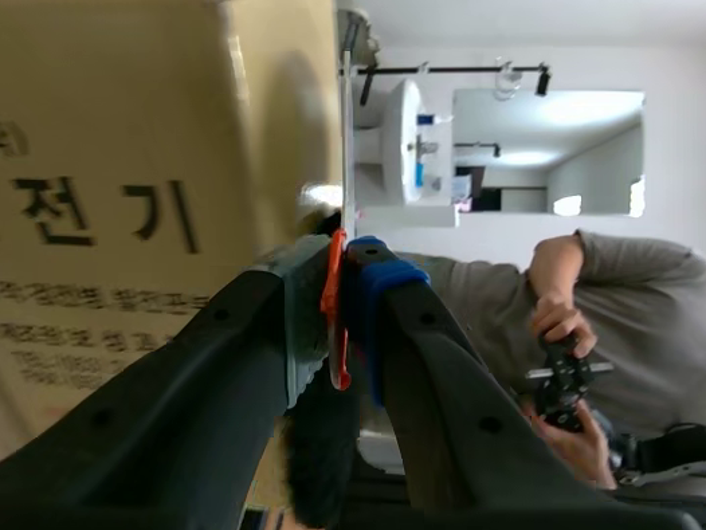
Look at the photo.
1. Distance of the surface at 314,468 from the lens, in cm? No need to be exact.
17
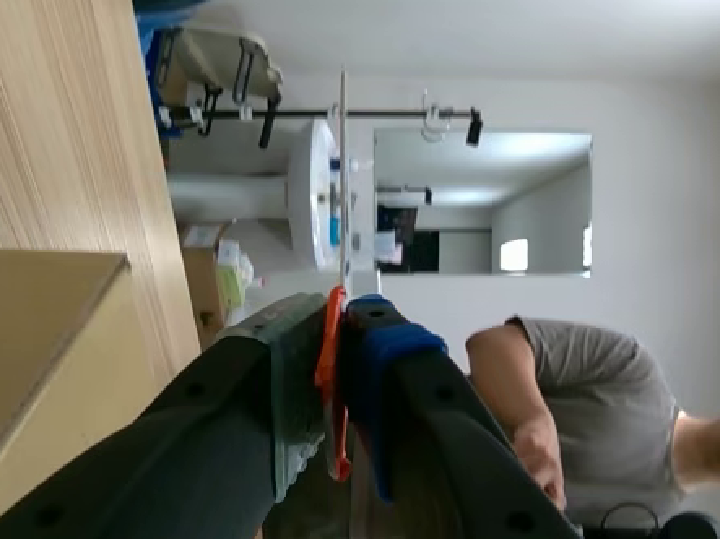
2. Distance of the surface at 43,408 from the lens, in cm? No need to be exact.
15
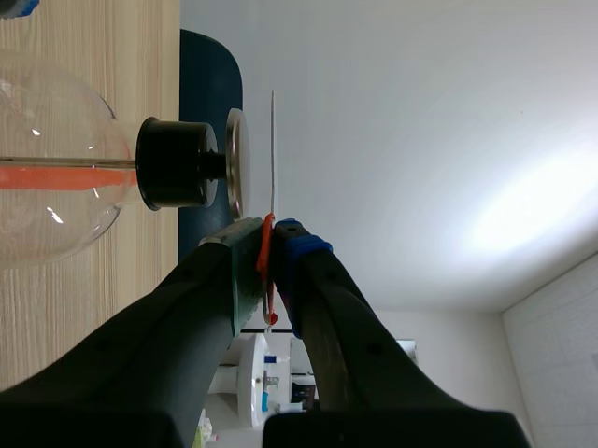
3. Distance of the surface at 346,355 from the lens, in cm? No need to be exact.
7
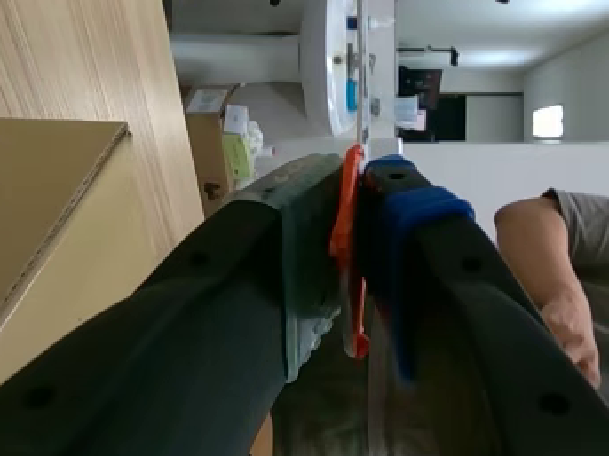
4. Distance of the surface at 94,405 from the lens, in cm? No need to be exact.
7
